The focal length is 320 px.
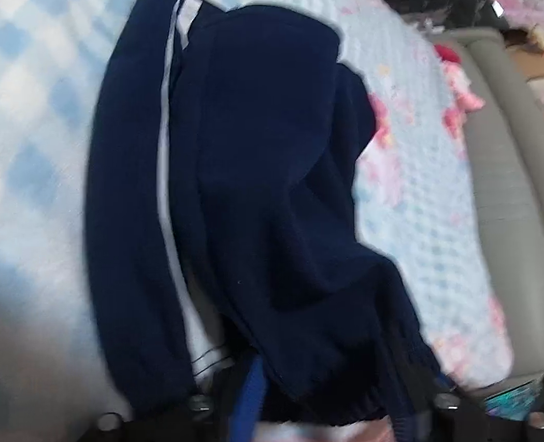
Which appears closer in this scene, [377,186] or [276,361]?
[276,361]

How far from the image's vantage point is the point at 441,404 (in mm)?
67

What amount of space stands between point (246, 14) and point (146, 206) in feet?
0.369

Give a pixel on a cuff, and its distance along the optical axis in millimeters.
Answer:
[329, 381], 119 millimeters

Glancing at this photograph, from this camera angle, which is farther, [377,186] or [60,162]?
[377,186]

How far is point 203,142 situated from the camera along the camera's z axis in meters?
0.117

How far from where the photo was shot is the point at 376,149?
1.239 ft

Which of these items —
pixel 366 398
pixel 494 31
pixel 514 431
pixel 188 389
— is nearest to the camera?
pixel 514 431

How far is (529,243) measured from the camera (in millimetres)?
733

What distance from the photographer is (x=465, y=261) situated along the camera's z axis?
43.8 cm

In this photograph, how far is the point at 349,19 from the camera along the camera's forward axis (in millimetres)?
479

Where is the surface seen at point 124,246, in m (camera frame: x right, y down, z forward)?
(-0.045, 0.006, 0.088)

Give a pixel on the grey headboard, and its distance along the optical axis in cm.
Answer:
[526,204], 78.3 cm

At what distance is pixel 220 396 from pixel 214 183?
2.72 inches

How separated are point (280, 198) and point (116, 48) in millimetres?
90

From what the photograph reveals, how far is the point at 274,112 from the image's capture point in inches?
5.23

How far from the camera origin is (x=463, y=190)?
730 mm

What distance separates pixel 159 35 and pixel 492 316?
69.1 centimetres

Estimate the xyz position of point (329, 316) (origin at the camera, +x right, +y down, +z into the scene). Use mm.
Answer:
(22, 37, 120)
